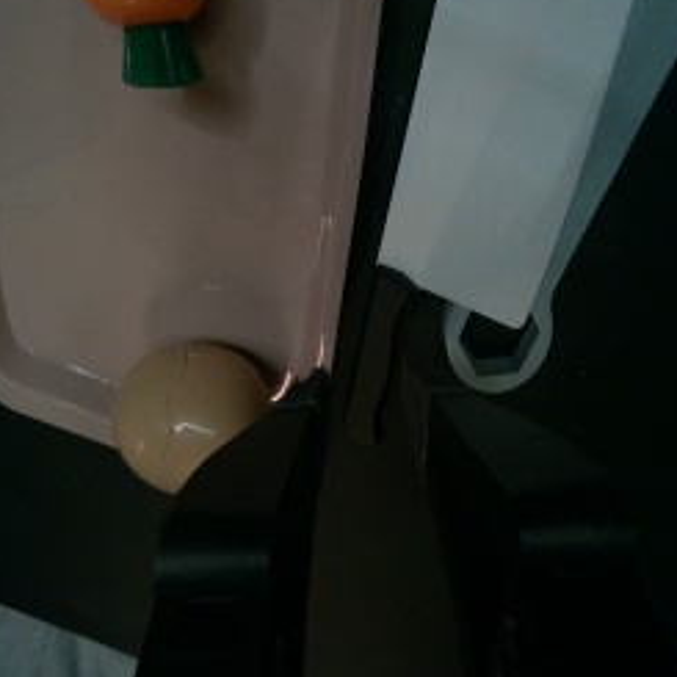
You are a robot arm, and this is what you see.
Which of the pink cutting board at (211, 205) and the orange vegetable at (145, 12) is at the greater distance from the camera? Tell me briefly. That's the pink cutting board.
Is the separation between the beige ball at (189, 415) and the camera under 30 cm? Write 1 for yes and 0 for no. 1
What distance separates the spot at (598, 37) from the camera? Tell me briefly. Roughly 11.8 cm.
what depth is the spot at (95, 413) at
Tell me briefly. Around 16.9 cm.
